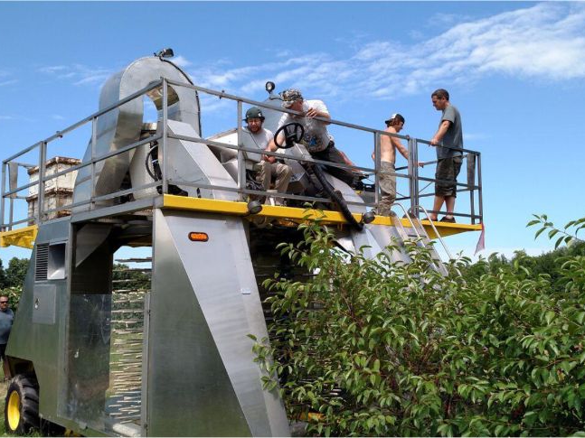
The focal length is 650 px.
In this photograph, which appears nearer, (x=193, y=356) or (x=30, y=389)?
(x=193, y=356)

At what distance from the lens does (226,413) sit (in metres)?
5.62

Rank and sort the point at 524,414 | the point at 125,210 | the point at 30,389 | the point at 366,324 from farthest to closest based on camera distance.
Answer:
the point at 30,389, the point at 125,210, the point at 366,324, the point at 524,414

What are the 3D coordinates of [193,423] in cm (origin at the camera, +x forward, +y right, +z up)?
(558, -85, -175)

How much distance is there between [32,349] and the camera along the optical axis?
7929 mm

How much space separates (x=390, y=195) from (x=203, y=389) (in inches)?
139

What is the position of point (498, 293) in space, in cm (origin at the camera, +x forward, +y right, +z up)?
(453, 145, -52)

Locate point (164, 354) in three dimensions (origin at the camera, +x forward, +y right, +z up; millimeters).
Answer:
(5607, -1107, -1170)

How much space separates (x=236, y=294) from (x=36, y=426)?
3.68 metres

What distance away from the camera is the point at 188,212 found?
5.93m

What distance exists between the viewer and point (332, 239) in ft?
22.4

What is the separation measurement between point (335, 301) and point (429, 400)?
3.97 ft

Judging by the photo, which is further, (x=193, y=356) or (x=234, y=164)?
(x=234, y=164)

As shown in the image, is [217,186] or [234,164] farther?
[234,164]

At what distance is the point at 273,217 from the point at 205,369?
1684 millimetres

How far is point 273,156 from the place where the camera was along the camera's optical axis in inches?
263

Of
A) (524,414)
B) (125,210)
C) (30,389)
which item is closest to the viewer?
(524,414)

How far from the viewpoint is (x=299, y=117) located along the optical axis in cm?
762

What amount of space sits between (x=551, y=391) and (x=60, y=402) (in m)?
5.23

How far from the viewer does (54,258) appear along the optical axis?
7.78 metres

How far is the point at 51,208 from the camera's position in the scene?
28.4 feet

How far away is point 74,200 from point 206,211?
2543 mm

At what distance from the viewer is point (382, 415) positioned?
489 centimetres
